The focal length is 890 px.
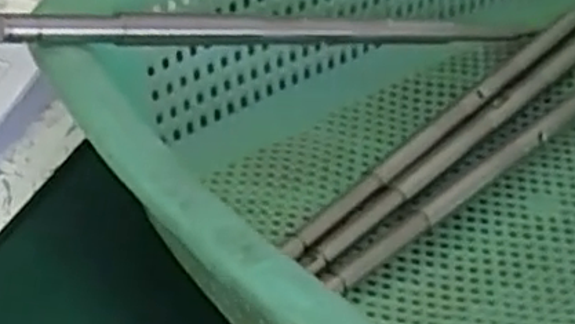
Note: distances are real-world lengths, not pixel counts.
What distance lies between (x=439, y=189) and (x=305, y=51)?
0.251 ft

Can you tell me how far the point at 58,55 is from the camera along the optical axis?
23.9cm

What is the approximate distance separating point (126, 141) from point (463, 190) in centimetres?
13.2

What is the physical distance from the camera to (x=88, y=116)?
0.22 meters

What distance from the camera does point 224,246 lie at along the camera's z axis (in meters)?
0.18

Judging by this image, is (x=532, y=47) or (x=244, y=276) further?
(x=532, y=47)

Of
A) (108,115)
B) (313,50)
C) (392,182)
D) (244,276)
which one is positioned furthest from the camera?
(313,50)

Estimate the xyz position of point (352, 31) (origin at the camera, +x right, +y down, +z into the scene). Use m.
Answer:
(0.022, -0.045, 0.306)

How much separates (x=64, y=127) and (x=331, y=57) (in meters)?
0.10

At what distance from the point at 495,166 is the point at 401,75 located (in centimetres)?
7.0

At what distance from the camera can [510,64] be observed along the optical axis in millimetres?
350

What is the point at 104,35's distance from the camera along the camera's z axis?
0.25 metres

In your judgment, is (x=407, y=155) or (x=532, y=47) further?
(x=532, y=47)

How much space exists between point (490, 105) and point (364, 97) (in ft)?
0.17

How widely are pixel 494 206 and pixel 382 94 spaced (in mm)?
72

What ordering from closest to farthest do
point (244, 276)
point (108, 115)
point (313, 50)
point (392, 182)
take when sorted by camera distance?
1. point (244, 276)
2. point (108, 115)
3. point (392, 182)
4. point (313, 50)

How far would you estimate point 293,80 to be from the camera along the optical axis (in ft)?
1.12

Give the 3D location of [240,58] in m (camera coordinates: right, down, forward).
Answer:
(-0.017, -0.037, 0.319)

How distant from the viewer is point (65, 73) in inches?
9.20

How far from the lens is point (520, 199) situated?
1.047 ft

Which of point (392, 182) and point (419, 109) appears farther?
point (419, 109)

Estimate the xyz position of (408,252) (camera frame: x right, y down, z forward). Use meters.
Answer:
(0.038, 0.029, 0.282)

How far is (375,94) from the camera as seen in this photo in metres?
0.36
